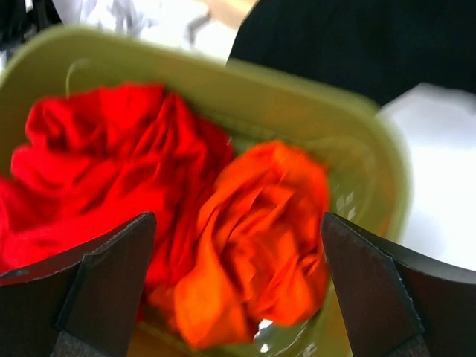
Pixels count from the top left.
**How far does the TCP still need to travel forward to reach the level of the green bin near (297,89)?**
13 cm.

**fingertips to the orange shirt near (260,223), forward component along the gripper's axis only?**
7 cm.

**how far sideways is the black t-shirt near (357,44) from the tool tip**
Right: 13 cm.

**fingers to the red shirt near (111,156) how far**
18 cm.

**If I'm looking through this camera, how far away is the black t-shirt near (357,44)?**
32 cm.

